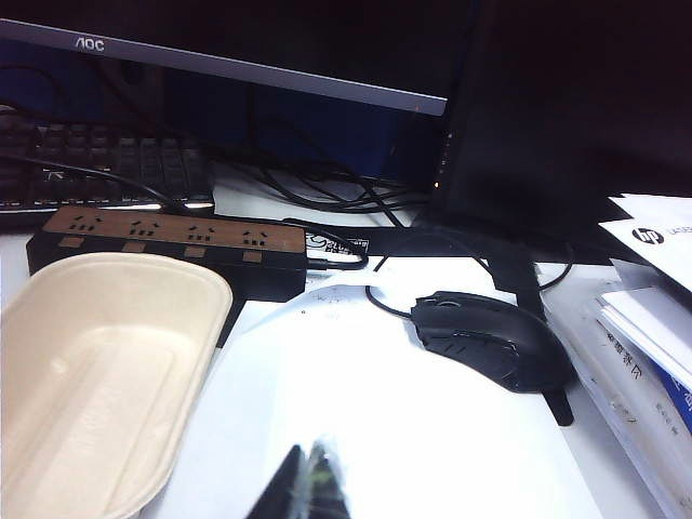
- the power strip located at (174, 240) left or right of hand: left
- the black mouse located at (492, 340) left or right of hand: right
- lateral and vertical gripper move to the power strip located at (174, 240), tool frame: 5.2 inches left, 4.0 inches down
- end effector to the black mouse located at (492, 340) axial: 8.0 inches
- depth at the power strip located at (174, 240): 14.7 inches
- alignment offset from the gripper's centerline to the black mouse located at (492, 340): 4.0 inches right, 5.8 inches down
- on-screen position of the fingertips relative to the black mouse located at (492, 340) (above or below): below
